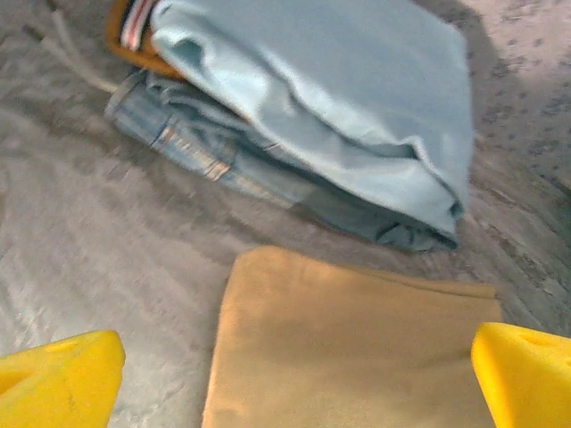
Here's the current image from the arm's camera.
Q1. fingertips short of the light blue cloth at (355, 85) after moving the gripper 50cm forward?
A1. no

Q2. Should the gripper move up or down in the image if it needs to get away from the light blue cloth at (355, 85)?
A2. down

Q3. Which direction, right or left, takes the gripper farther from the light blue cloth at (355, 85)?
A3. left

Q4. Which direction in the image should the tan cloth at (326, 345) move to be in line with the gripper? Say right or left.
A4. left

